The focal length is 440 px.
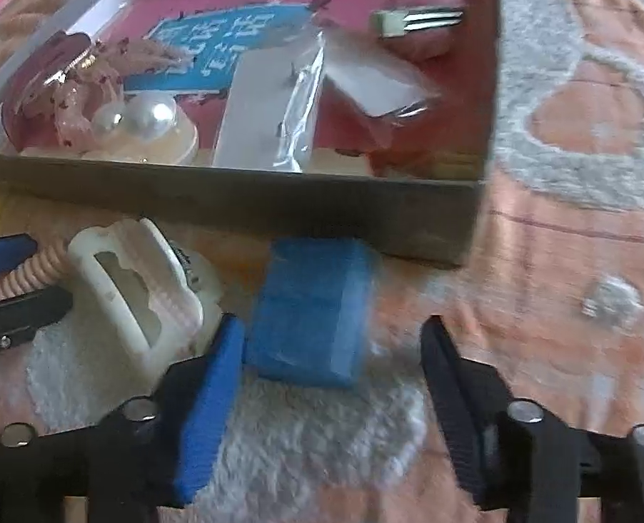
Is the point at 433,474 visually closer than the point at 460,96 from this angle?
Yes

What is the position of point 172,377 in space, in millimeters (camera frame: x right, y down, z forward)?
(-33, 26, 92)

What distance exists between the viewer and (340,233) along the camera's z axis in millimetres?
137

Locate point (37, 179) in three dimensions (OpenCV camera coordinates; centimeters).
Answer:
(-13.2, -3.4, 16.9)

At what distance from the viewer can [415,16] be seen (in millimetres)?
158

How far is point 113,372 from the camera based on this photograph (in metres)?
0.149

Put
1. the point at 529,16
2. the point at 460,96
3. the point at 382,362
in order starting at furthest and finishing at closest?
the point at 529,16
the point at 460,96
the point at 382,362

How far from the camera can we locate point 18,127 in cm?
21.5

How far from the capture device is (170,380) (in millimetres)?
91

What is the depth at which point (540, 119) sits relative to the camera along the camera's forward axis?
15.6 cm

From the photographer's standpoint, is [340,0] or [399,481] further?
[340,0]

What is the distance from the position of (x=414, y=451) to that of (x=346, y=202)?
2.91 inches

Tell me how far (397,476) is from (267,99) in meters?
0.138

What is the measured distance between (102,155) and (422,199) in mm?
126

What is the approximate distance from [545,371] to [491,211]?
0.188 feet

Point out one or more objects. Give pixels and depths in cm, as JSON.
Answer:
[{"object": "small blue box", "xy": [314, 312], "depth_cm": 12.0}]

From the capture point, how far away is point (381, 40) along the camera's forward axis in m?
0.169

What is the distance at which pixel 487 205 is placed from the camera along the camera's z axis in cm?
14.3
